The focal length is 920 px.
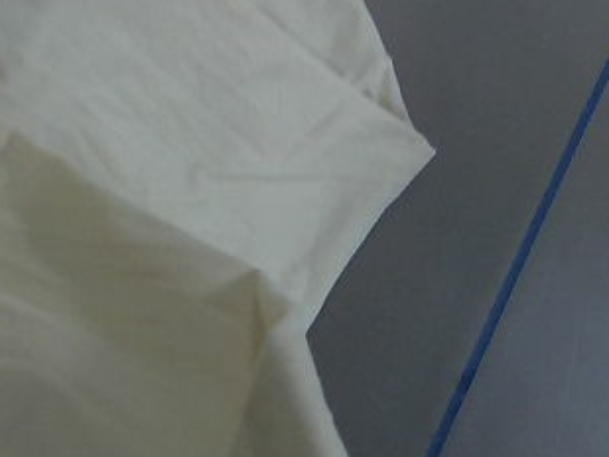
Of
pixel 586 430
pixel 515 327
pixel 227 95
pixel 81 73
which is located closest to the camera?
pixel 81 73

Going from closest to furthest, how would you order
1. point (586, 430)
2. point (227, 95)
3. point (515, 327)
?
1. point (227, 95)
2. point (515, 327)
3. point (586, 430)

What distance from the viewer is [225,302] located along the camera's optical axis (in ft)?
0.67

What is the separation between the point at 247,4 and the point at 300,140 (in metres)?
0.06

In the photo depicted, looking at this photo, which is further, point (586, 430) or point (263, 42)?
point (586, 430)

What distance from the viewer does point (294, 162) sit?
0.37m

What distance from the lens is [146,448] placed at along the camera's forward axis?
192 mm

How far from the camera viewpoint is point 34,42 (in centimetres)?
28.8

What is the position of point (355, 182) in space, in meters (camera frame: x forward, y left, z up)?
(0.393, -0.022, 0.020)

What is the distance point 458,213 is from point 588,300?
15.2 centimetres

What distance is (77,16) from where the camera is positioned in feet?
0.98

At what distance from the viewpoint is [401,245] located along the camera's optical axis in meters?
0.44

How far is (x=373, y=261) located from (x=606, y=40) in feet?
0.74

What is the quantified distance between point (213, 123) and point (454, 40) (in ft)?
0.51

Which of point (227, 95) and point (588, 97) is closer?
point (227, 95)

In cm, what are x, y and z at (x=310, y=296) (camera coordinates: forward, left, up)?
(38.6, -0.2, -2.8)

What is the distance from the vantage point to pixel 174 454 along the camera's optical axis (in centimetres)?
18.9

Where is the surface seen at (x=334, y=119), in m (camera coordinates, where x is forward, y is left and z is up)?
(0.380, -0.012, 0.046)

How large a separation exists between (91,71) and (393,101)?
14.7 centimetres

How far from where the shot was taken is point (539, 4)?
48.7 centimetres

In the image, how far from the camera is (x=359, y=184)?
1.297ft

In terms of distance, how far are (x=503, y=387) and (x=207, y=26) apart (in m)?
0.28

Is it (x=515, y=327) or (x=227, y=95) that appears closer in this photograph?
(x=227, y=95)
